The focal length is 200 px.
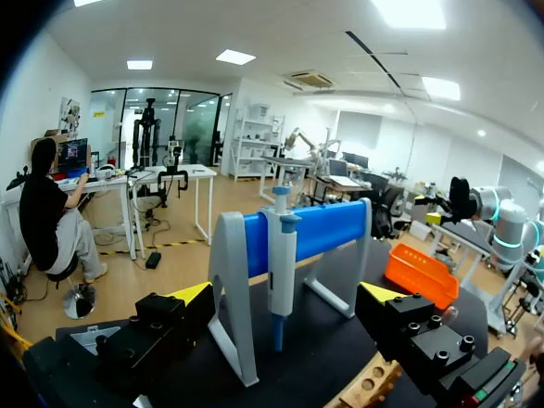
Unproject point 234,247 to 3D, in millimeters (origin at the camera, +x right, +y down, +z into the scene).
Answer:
(-37, 41, 184)

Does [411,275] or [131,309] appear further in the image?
[131,309]

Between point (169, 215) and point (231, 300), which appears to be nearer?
point (231, 300)

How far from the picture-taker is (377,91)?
3.18 meters

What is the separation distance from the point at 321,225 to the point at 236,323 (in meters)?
0.17

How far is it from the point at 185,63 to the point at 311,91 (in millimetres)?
3171

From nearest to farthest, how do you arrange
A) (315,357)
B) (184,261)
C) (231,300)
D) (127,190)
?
1. (231,300)
2. (315,357)
3. (127,190)
4. (184,261)

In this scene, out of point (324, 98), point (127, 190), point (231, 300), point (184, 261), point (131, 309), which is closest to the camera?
point (231, 300)

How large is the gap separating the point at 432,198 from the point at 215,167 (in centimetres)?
568.8

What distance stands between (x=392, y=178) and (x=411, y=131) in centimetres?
170.2

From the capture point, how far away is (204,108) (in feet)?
16.45

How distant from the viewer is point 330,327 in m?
0.36

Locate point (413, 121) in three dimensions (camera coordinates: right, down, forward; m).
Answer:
(3.701, -2.258, 3.900)

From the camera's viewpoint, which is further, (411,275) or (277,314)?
(411,275)

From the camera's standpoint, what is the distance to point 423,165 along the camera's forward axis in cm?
383.5

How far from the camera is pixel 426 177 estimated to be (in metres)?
3.79

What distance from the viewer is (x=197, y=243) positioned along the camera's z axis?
192.7cm

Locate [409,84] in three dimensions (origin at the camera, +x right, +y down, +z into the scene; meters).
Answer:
(2.253, -2.070, 2.262)

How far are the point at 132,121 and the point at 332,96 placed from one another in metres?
5.20

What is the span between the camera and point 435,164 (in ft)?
11.71

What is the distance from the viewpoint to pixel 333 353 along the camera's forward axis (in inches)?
11.44

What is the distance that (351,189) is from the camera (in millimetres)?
2103

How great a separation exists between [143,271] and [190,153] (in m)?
4.58
